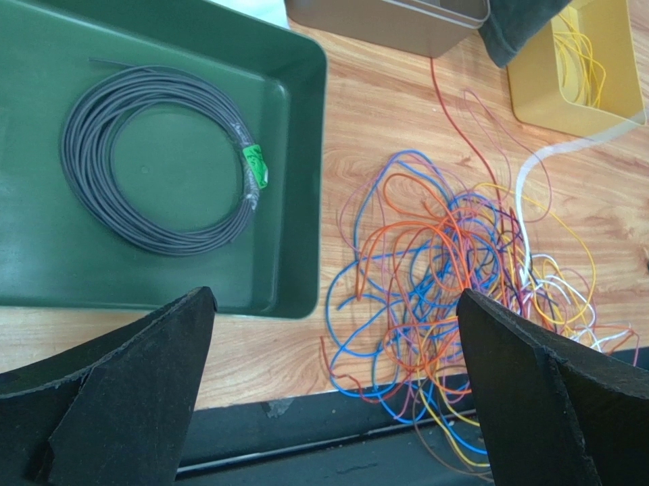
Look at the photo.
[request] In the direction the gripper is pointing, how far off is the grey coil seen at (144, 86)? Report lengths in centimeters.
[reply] 17.7 cm
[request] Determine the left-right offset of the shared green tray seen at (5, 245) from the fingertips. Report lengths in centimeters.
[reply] 18.2 cm to the left
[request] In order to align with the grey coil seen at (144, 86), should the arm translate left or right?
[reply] left
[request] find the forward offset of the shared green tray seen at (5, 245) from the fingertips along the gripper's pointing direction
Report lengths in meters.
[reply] 0.070 m
